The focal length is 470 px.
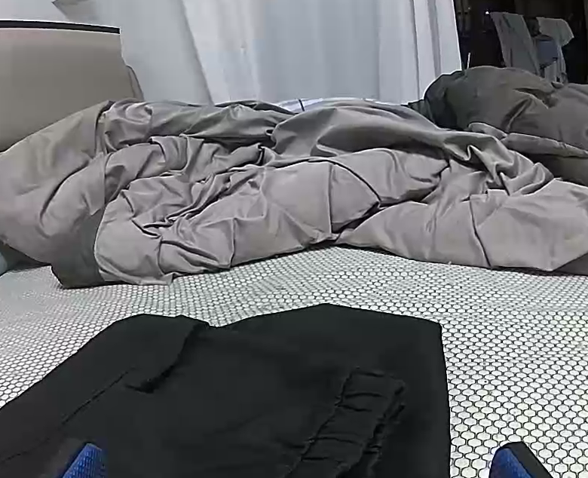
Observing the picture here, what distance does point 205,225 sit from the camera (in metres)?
0.717

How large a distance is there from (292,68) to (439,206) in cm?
147.2

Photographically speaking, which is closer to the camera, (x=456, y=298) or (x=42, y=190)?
(x=456, y=298)

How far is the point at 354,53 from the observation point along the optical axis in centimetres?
207.4

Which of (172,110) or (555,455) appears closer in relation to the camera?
(555,455)

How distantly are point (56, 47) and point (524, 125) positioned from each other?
155.8 centimetres

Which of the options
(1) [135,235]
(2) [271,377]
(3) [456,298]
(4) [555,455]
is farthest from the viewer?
(1) [135,235]

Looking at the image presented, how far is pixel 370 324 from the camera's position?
1.292 feet

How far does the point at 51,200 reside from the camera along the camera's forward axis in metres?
0.789

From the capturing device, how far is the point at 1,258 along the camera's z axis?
0.781 meters

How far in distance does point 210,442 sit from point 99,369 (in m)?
0.152

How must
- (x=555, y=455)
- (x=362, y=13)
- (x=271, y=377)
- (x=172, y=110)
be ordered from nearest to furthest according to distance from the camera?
1. (x=555, y=455)
2. (x=271, y=377)
3. (x=172, y=110)
4. (x=362, y=13)

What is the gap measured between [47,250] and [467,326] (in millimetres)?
713

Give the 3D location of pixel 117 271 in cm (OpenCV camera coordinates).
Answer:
(-26.9, 4.3, 66.6)

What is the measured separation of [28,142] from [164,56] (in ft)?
4.052

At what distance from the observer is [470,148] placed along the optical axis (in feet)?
2.305

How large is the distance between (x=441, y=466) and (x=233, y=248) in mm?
516

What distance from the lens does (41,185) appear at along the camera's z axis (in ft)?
2.648

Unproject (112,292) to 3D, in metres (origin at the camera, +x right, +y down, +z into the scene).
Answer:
(-0.264, 0.073, 0.633)

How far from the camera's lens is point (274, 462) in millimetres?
228

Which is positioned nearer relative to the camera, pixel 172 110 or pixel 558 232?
pixel 558 232

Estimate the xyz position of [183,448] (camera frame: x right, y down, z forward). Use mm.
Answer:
(-68, 125, 252)

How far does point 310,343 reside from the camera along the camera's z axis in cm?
36.1
